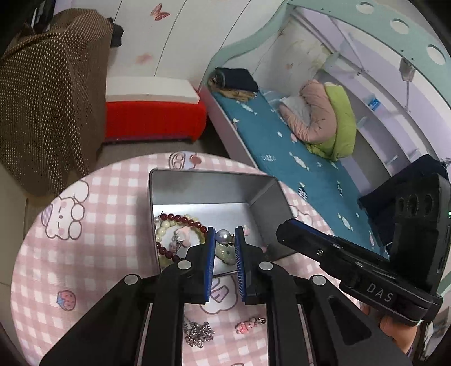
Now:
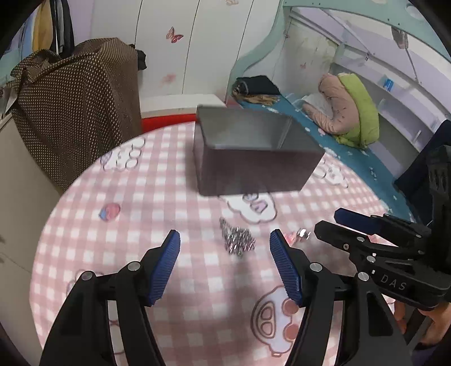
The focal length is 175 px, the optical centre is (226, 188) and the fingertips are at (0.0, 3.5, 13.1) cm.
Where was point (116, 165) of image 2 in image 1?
[58, 230]
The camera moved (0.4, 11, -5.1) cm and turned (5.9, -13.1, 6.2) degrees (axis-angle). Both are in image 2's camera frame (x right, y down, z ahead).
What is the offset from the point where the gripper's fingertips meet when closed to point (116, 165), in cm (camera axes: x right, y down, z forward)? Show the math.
In image 1: (58, 230)
Lens distortion: too large to triangulate
Depth by eye ≈ 20.2 cm
Right of the camera ≈ -14.8 cm
Down from the camera ≈ -3.1 cm
From the fingertips = (right, down, depth) − fingertips = (-14.8, -3.1, 20.2) − (0.0, 3.5, 13.1) = (-14.8, -6.6, 7.1) cm
Is that point where the fingertips would close? no
